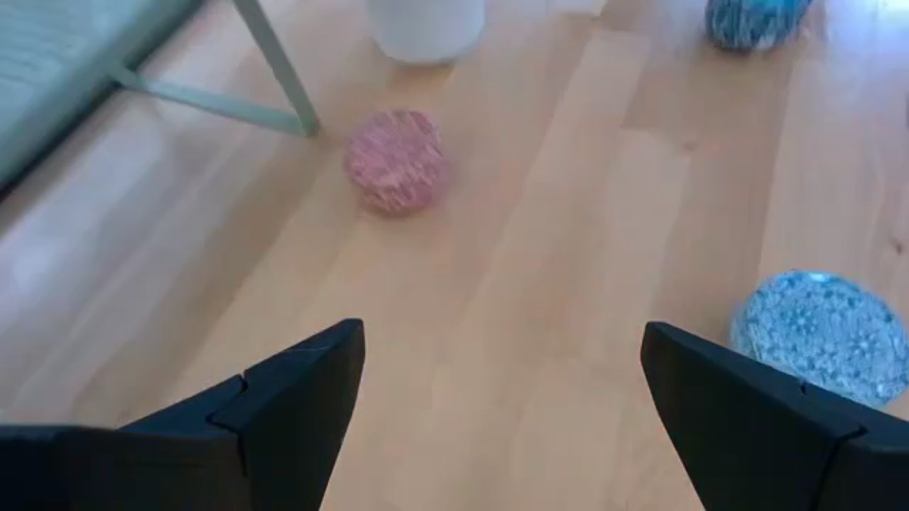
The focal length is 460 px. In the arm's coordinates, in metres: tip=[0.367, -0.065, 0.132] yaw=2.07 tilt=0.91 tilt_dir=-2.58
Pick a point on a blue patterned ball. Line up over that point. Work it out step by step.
Blue patterned ball: at (749, 23)
Going straight down, the gripper lands at: (505, 448)
Offset right in the picture ≈ 0.180 m
Offset up in the picture ≈ 0.257 m
Picture right, in the arm's axes = (cos(yaw), sin(yaw)) = (cos(2.07), sin(2.07)) = (-0.479, 0.878)
Picture up, in the arm's axes = (-sin(yaw), cos(yaw)) = (-0.878, -0.479)
Move = offset right × picture right + offset up × picture up = 0.180 × (-0.479, 0.878) + 0.257 × (-0.878, -0.479) = (-0.312, 0.035) m
Target = tip + move = (0.367, -0.065) + (-0.312, 0.035) = (0.055, -0.030) m
Distance to move = √((-0.312)² + 0.035²) = 0.314 m
Lined up before the move (within 0.02 m)? 0.314 ≥ 0.02, so no
